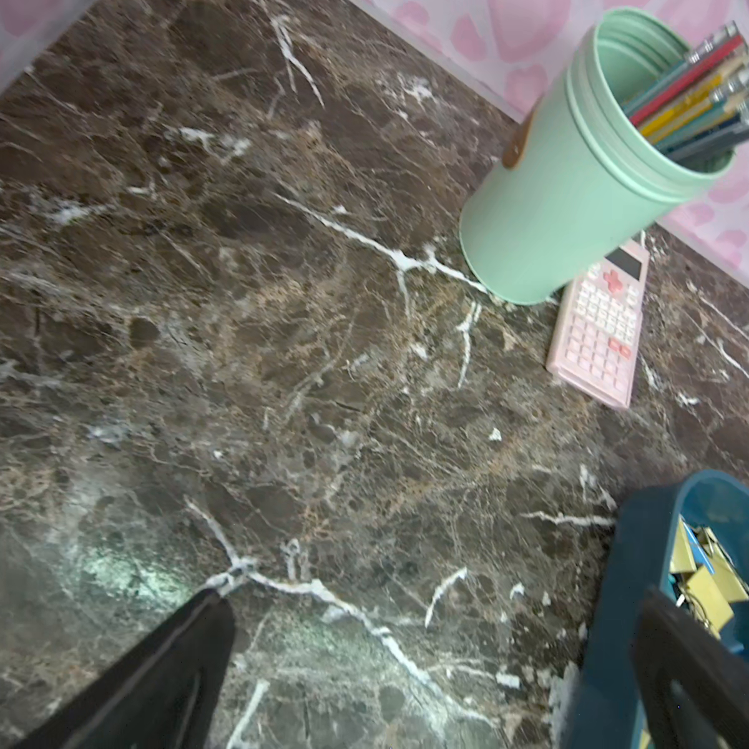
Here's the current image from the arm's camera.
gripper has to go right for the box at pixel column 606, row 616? Yes
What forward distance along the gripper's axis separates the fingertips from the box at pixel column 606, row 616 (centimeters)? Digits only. 12.2
